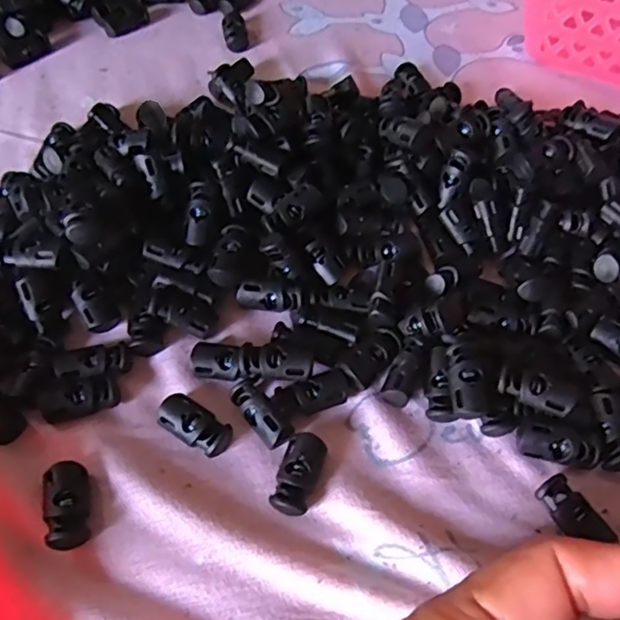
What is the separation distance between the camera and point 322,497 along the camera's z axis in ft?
0.695

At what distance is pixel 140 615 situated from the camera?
0.612 feet

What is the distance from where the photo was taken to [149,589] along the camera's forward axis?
193 millimetres

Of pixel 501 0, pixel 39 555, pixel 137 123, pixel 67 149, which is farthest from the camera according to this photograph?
pixel 501 0

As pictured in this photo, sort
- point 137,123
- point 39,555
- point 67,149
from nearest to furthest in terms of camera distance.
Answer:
point 39,555, point 67,149, point 137,123

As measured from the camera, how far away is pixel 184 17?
1.226 feet

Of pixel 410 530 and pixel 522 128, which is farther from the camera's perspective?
pixel 522 128

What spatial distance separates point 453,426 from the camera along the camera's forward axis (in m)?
0.231

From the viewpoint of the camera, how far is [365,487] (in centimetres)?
21.4

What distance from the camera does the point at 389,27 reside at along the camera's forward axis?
37.3 centimetres

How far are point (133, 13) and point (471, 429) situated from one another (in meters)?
0.309

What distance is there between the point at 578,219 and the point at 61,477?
23.3cm

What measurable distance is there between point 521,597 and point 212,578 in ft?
0.314

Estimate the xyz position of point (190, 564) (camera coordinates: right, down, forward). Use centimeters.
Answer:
(-3.9, 8.2, 19.6)

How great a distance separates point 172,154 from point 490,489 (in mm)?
187

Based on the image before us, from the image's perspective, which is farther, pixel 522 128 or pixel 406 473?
pixel 522 128

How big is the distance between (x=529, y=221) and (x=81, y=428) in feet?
0.671

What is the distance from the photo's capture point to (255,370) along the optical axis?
0.742 ft

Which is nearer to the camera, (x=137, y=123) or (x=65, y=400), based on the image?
(x=65, y=400)

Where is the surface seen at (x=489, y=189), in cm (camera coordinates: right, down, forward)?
(8.0, -5.4, 27.2)

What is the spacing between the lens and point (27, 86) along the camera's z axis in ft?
1.100

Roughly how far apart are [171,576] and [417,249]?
6.45 inches

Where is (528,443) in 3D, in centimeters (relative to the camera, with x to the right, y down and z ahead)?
(7.9, 4.8, 21.8)
